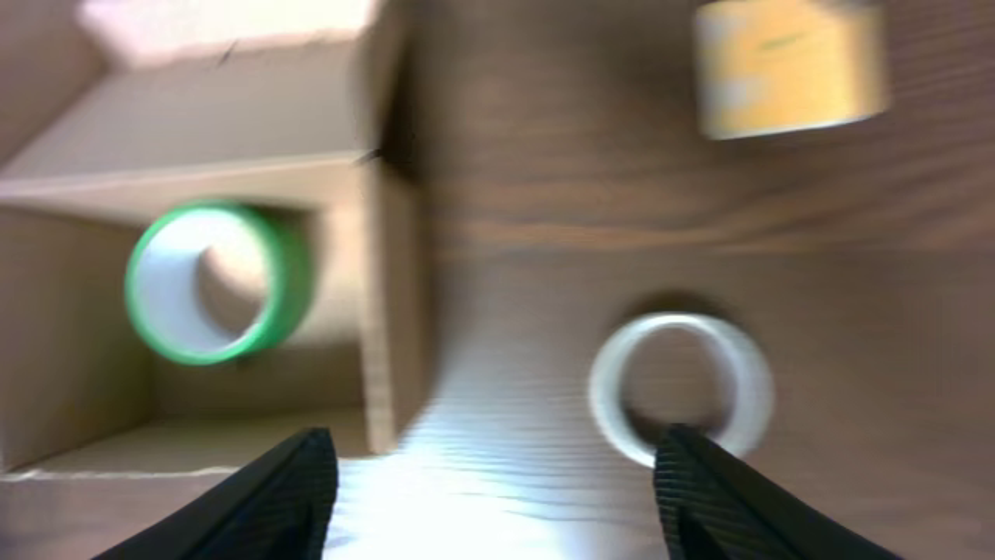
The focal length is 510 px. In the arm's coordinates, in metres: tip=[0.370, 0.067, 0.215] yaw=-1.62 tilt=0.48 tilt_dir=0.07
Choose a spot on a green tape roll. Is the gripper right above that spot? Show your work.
Green tape roll: at (178, 327)
Where the gripper would land: (515, 349)
Error right in the image: about -0.203 m
Error up in the image: about 0.013 m
Image right, in the arm's axes = (cos(yaw), sin(yaw)) = (cos(-1.62), sin(-1.62)) = (-0.049, -0.999)
Image up, in the arm's axes = (-sin(yaw), cos(yaw)) = (0.999, -0.049)
Move = error right * image right + error up * image up = -0.203 * (-0.049, -0.999) + 0.013 * (0.999, -0.049) = (0.023, 0.202) m
New position = tip + move = (0.370, 0.067) + (0.023, 0.202) = (0.393, 0.269) m
Distance to move = sqrt(0.023^2 + 0.202^2) = 0.203 m
Lined up (within 0.02 m)? 0.203 >= 0.02, so no
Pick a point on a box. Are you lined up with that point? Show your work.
Box: at (246, 126)
Where the gripper would land: (515, 349)
Error right in the image: about -0.135 m
Error up in the image: about 0.118 m
Image right, in the arm's axes = (cos(yaw), sin(yaw)) = (cos(-1.62), sin(-1.62)) = (-0.049, -0.999)
Image up, in the arm's axes = (-sin(yaw), cos(yaw)) = (0.999, -0.049)
Move = error right * image right + error up * image up = -0.135 * (-0.049, -0.999) + 0.118 * (0.999, -0.049) = (0.124, 0.129) m
New position = tip + move = (0.370, 0.067) + (0.124, 0.129) = (0.494, 0.196) m
Distance to move = sqrt(0.124^2 + 0.129^2) = 0.179 m
Lined up (within 0.02 m)? 0.179 >= 0.02, so no
